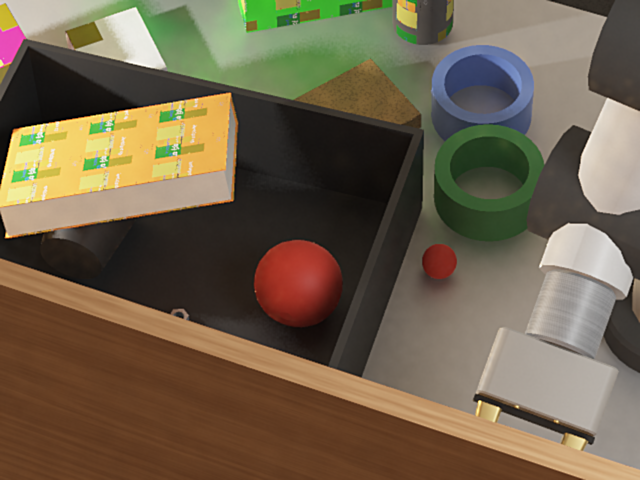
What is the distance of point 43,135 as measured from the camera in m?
2.213

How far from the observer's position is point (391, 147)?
2.228 m

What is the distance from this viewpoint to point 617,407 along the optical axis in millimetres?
2163

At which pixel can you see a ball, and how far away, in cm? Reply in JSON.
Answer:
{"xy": [439, 261], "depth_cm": 222.6}

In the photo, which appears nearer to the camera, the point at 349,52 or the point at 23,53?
the point at 23,53

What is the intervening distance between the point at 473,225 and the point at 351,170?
12.8 centimetres

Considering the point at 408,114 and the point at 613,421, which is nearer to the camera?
the point at 613,421

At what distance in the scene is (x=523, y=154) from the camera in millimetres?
2281

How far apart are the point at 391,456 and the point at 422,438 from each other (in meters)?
0.044

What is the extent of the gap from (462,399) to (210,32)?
1.672 ft

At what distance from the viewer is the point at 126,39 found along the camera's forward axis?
240.1 cm

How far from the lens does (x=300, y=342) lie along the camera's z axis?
7.247ft

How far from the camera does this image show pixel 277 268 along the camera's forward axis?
216.5cm

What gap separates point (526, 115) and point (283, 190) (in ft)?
0.818

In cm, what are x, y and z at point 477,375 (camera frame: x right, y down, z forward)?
(14.5, 12.5, 218.7)

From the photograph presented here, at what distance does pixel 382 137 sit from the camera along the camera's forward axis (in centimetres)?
222.0

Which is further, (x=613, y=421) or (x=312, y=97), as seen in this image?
(x=312, y=97)

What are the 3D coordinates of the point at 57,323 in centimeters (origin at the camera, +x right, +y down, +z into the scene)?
(-18.6, 5.9, 168.7)
